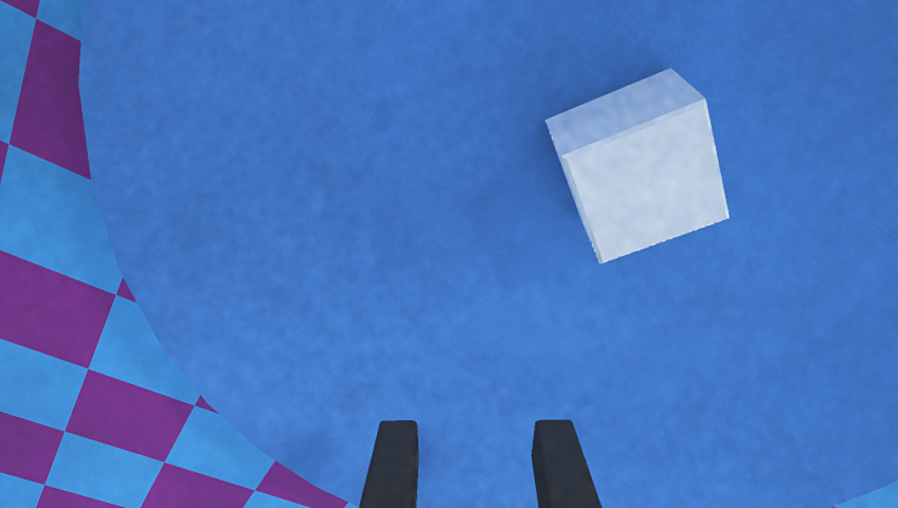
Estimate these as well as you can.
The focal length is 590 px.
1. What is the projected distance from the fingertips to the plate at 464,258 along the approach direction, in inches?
1.5 inches
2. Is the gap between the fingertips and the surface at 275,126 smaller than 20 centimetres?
yes
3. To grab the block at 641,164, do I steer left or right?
right
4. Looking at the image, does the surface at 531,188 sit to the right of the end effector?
yes
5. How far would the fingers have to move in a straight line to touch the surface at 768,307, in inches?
3.4 inches
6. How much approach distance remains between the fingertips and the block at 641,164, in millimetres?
19 millimetres
